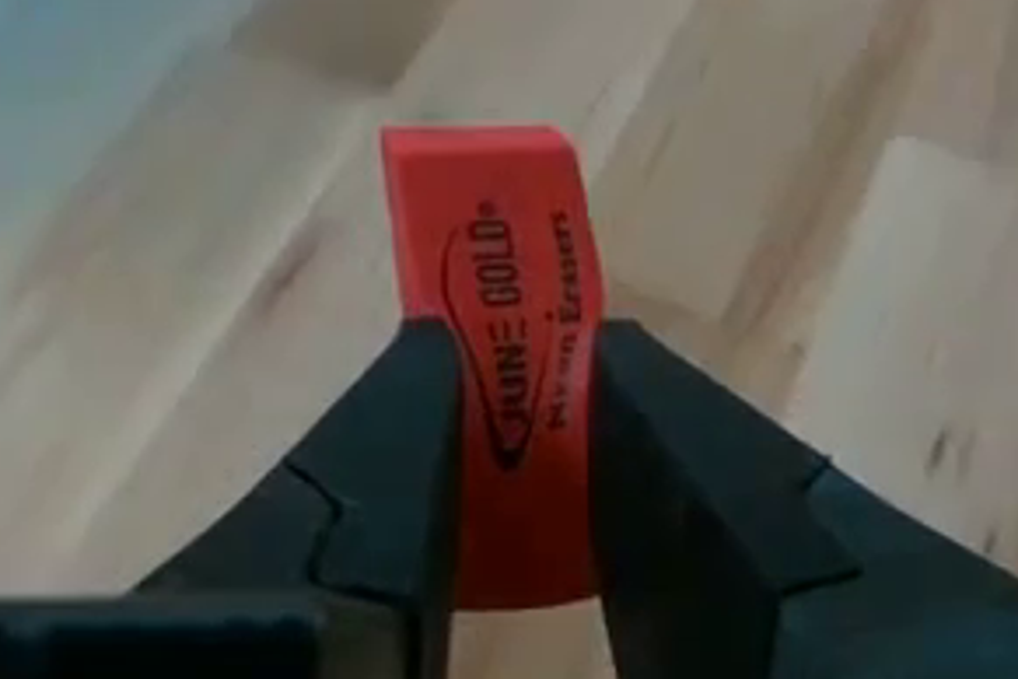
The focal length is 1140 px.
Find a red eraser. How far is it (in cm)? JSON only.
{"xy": [491, 302], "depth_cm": 11.0}
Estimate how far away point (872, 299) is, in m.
0.187
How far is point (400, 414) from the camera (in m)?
0.082
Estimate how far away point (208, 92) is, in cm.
22.7
